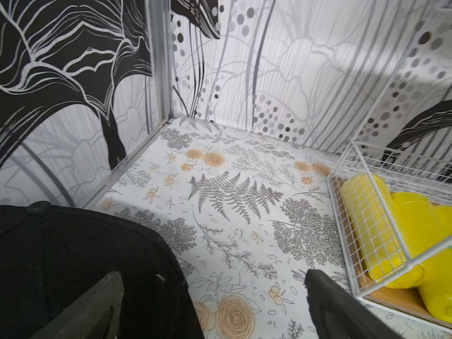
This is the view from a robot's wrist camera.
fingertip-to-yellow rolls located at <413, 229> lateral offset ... right 25.1 centimetres
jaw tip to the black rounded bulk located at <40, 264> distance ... 11.2 centimetres
